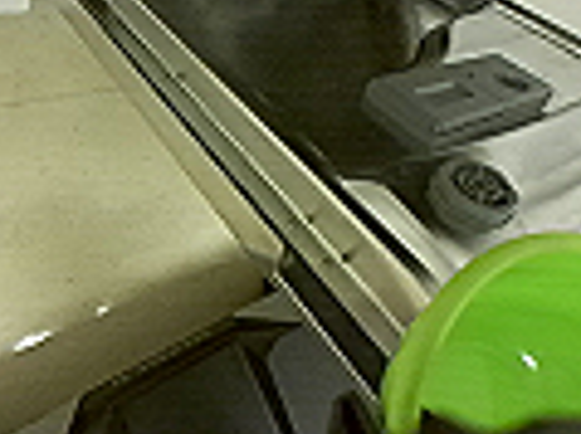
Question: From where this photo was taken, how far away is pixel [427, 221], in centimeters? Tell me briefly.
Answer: Along the camera's viewing axis, pixel [427, 221] is 26.0 centimeters out.

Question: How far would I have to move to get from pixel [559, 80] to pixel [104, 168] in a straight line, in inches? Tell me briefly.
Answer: The straight-line distance between pixel [559, 80] and pixel [104, 168] is 27.4 inches.

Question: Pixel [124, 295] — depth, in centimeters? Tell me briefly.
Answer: Relative to the camera, pixel [124, 295] sits at a depth of 78.1 centimeters.

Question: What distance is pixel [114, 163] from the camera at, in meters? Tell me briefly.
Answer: Pixel [114, 163] has a depth from the camera of 0.791 meters.

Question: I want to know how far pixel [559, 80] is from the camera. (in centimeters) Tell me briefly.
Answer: Measured from the camera, pixel [559, 80] is 50.2 centimeters away.

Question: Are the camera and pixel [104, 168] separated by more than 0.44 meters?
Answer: yep

